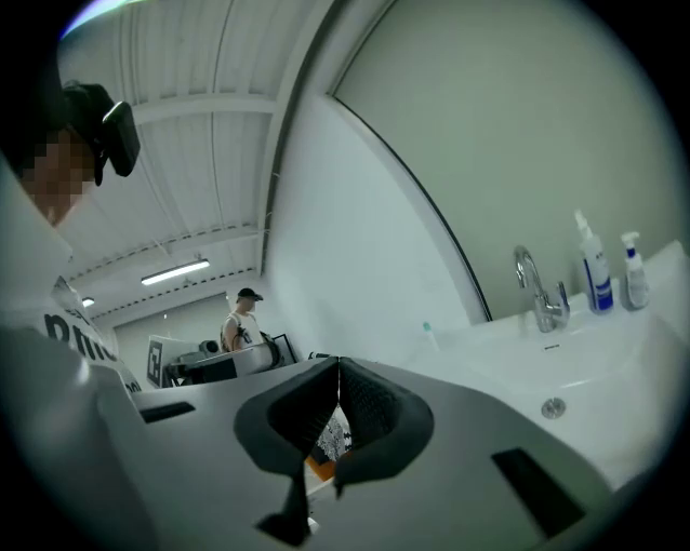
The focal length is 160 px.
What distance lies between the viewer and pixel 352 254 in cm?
96.5

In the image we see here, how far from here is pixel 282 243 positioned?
202.2cm

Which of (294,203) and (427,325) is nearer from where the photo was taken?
(427,325)

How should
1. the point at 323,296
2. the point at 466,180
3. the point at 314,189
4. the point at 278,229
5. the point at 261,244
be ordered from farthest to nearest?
the point at 261,244, the point at 278,229, the point at 323,296, the point at 314,189, the point at 466,180

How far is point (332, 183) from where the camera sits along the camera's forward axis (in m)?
0.927

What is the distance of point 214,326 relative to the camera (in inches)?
115.12

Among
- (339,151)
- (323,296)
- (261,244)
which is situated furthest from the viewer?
(261,244)

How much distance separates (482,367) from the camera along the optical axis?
0.314 m

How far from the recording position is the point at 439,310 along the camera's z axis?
60.2cm

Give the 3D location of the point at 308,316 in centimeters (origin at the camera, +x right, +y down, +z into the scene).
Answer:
(-43.9, 49.3, 191.2)

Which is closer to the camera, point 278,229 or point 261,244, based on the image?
point 278,229

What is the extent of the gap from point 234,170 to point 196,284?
304.6 cm

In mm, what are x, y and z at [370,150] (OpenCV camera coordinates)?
(121, -587, 651)

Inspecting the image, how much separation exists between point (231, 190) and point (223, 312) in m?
2.775

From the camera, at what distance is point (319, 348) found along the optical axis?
1927 millimetres

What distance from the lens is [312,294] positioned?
163.0 cm

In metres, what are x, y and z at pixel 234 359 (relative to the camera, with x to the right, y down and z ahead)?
(-0.106, 0.081, 0.128)

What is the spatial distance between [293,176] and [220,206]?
121.7cm

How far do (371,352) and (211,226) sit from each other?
260.3 centimetres

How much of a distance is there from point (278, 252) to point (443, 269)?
2215 mm

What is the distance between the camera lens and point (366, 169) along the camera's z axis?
2.307ft

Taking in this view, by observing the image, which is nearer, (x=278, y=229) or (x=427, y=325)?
(x=427, y=325)

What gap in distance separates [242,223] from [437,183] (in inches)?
101.79
